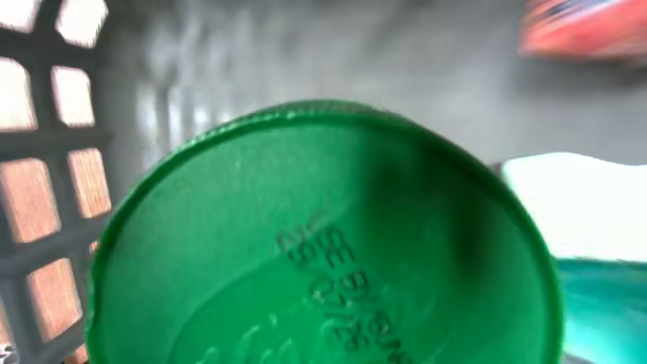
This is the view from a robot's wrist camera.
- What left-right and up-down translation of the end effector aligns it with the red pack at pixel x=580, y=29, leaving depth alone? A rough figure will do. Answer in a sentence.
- To face the red pack at pixel x=580, y=29 head-on, the hand should translate 8 cm right and 7 cm up.
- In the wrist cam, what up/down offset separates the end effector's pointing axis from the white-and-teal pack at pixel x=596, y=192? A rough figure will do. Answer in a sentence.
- In the eye-in-hand camera, the up/down gap between the gripper's aim and the white-and-teal pack at pixel x=596, y=192 is 1 cm up.
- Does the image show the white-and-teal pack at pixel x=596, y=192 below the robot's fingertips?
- No.
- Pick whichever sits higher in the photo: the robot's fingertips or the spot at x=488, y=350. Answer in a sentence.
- In the photo, the robot's fingertips appear higher than the spot at x=488, y=350.
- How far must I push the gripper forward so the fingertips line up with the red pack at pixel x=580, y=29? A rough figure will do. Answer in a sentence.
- Along the gripper's pointing direction, the red pack at pixel x=580, y=29 lies ahead of the fingertips by 4 cm.
